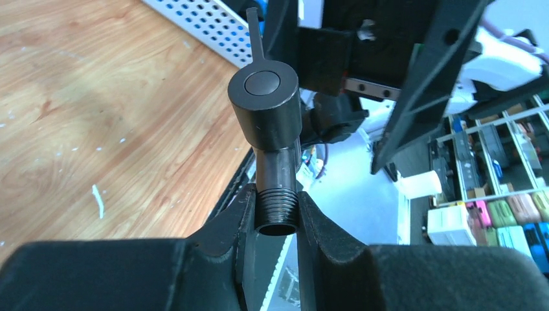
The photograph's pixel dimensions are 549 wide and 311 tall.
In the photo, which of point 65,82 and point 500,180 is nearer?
point 65,82

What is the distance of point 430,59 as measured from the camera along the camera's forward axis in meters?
0.149

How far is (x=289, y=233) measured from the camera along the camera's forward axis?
12.5 centimetres

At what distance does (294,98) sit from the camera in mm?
113

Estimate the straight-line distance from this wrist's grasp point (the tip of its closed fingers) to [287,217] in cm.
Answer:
3.3

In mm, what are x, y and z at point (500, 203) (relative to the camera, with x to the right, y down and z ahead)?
(2913, 589, 3633)

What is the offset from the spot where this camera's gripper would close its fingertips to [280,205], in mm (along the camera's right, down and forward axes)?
(1, 1, -31)

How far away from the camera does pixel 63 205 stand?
254 mm

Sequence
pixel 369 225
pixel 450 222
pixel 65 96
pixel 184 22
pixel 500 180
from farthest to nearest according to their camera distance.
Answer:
1. pixel 500 180
2. pixel 450 222
3. pixel 369 225
4. pixel 184 22
5. pixel 65 96

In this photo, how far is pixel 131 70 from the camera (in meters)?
0.342

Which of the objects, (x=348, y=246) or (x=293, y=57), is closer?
(x=348, y=246)

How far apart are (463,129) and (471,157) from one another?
673 millimetres

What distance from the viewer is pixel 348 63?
0.217 metres

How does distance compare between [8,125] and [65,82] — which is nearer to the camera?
[8,125]

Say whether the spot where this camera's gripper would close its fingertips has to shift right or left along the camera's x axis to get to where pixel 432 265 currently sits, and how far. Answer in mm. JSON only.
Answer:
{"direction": "right", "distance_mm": 19}

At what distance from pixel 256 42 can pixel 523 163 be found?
197.41 inches

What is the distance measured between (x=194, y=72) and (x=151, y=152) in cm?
15.1

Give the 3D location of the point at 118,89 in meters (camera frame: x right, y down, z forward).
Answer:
(-0.188, -0.081, 0.325)

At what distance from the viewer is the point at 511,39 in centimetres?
36.5

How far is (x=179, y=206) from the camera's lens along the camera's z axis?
0.338 meters

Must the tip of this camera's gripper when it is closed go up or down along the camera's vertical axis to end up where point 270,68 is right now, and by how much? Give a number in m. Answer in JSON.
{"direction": "up", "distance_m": 0.057}

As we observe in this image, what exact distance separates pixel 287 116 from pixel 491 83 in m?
0.412

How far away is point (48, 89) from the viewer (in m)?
0.272

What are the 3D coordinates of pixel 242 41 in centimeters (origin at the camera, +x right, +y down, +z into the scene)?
(-5.8, -18.3, 43.5)

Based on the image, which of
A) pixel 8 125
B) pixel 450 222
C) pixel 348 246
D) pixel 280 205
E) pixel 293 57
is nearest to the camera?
pixel 348 246

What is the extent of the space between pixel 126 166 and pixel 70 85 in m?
0.100
